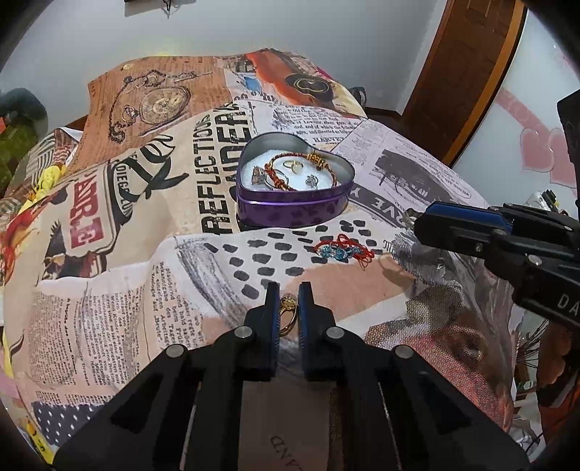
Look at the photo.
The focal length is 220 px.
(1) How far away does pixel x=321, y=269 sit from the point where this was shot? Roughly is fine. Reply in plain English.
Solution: It's about 145 millimetres away.
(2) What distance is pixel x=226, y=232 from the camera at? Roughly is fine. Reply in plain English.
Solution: That's 158 millimetres.
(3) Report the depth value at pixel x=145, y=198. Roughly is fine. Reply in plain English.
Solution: Approximately 169 millimetres.
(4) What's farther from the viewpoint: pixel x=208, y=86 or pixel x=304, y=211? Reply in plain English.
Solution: Probably pixel x=208, y=86.
